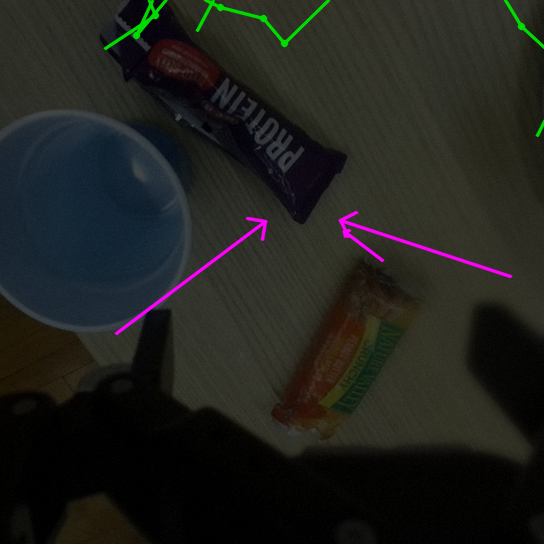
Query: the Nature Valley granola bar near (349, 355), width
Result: around 4.3 cm
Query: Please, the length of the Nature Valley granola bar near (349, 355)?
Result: around 11.7 cm
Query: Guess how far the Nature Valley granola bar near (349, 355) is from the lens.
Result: around 33.0 cm
